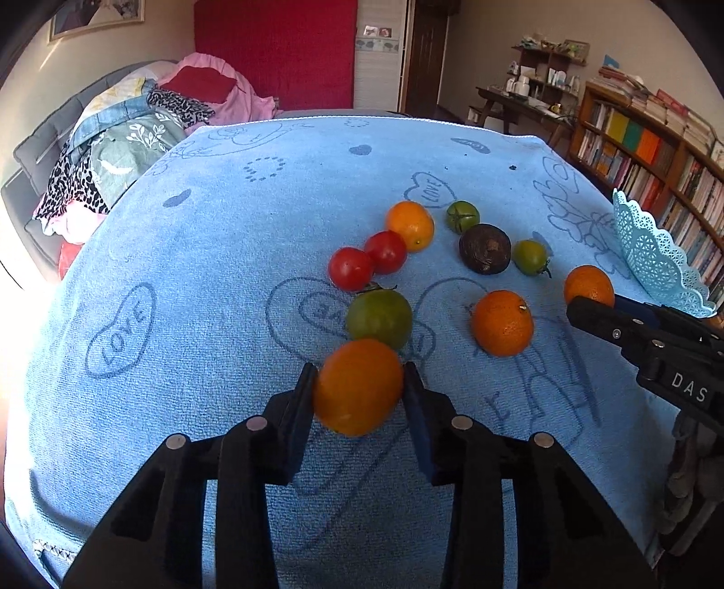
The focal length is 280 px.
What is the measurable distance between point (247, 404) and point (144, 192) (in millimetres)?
312

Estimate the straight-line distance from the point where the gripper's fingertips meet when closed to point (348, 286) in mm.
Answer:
56

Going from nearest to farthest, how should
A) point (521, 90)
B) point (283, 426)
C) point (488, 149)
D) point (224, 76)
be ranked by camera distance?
1. point (283, 426)
2. point (488, 149)
3. point (224, 76)
4. point (521, 90)

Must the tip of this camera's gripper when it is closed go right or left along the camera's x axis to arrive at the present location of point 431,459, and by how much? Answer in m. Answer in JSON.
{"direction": "right", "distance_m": 0.019}

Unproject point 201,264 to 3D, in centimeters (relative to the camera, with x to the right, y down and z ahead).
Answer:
(-11.6, -2.5, 18.0)

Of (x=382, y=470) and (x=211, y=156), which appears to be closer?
(x=382, y=470)

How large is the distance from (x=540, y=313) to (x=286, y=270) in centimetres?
18.5

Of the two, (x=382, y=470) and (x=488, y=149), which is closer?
(x=382, y=470)

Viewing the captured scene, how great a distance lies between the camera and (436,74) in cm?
382.4

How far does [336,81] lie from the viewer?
222.5cm

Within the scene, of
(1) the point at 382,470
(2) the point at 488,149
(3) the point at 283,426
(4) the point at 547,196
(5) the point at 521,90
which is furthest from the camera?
(5) the point at 521,90

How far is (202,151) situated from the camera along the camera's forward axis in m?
0.327

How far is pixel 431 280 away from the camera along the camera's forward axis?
7.39 inches

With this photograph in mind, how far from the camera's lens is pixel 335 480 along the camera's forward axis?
104mm

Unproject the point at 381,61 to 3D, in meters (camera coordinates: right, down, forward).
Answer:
(0.249, -2.694, 2.305)

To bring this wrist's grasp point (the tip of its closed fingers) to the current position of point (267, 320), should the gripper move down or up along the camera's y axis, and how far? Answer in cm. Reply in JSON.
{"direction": "up", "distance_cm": 2.3}

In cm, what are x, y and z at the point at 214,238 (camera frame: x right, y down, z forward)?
(-11.6, -4.8, 19.8)

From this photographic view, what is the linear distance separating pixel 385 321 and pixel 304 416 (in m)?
0.060

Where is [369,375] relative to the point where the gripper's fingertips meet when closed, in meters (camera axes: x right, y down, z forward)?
(0.004, -0.005, -0.026)

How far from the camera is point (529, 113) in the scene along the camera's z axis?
131.2cm

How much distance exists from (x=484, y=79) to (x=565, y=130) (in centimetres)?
221.4

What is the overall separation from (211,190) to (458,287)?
0.258 metres

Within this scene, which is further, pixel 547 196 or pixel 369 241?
pixel 547 196

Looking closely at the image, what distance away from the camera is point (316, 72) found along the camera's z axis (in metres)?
2.123

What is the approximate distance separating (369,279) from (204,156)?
0.329 meters

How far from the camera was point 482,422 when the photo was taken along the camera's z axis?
0.413 ft

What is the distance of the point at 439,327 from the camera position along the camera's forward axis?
0.537 feet
